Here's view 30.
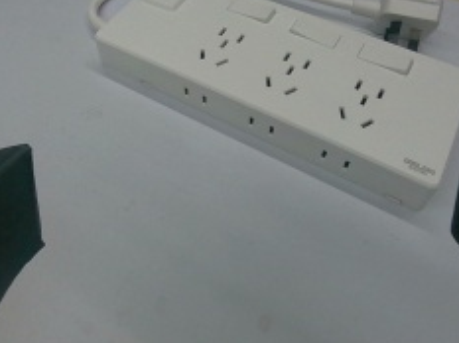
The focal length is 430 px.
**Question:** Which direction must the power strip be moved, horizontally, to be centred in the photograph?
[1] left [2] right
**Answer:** 1

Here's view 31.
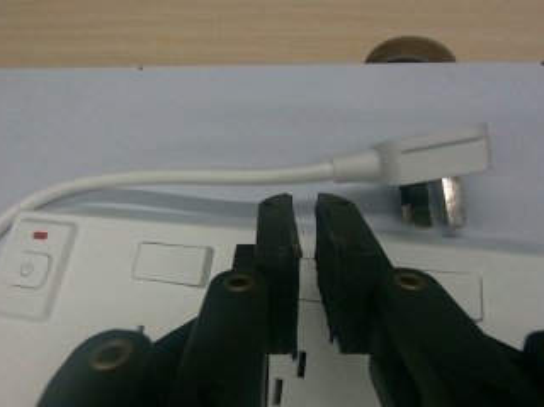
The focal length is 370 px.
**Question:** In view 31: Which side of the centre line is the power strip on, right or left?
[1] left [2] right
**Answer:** 1

